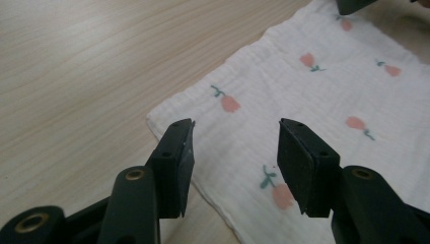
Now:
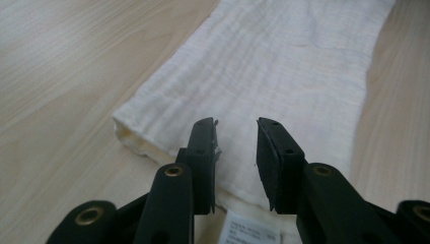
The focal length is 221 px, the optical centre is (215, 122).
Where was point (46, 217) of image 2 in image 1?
out of view
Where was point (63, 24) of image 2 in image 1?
[148, 75]
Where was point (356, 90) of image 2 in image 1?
out of view
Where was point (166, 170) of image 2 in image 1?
on the gripper
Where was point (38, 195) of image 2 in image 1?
out of view
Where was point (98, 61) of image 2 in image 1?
hidden
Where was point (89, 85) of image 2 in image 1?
hidden
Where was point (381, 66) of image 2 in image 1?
out of view
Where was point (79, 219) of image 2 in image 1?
on the gripper
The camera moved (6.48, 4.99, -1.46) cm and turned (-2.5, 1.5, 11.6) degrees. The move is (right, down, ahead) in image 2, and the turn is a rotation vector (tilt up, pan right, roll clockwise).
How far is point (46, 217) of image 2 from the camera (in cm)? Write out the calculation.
Match in image 1: out of view, so can't triangulate
Depth: about 11.6 cm
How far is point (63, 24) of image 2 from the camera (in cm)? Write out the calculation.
Match in image 1: (148, 75)
Lens distortion: small
Without the rotation = (148, 75) rotated by (2.5, -1.5, -11.6) degrees = (132, 80)
Shift in x = 132 - 63 = 69 px
Pixels from centre = 132 - 215 = -83 px
Depth = (focal length * move right - pixels from centre * move ahead) / shift = (221 * 6.48 - (-83) * (-1.46)) / 69 = (1432.08 - 121.18) / 69 = 1310.9 / 69 = 19.0 cm
